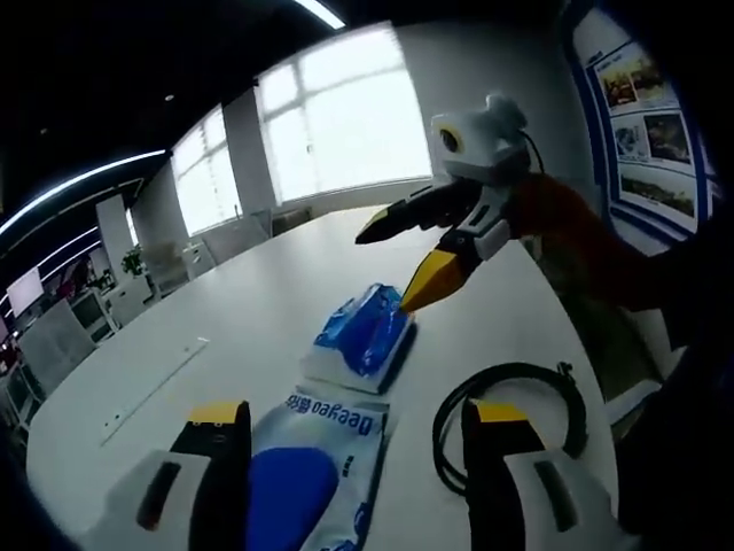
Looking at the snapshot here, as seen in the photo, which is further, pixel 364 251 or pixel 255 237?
pixel 255 237

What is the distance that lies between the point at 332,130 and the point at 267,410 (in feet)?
8.176

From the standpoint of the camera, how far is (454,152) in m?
0.171

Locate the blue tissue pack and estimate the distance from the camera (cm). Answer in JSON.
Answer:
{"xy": [365, 333], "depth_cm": 25.5}

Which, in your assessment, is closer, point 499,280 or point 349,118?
point 499,280

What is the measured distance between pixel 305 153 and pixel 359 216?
151.4 centimetres

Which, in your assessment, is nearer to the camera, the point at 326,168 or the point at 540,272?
the point at 540,272

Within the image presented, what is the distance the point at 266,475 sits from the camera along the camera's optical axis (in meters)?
0.139

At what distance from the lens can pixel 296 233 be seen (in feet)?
4.042

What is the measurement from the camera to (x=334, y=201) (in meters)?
2.360

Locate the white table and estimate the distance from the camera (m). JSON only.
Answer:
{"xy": [264, 287], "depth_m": 0.577}

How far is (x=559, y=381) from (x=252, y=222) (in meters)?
1.781

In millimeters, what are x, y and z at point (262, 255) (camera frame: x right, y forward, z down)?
(-420, 935, -149)

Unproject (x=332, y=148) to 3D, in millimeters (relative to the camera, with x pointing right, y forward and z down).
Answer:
(-320, 2121, -1426)

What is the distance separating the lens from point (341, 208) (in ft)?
7.787

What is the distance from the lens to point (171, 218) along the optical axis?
3362mm

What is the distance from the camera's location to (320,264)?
0.647 metres

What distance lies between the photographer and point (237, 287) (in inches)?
24.63

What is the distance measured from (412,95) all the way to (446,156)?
7.116 ft
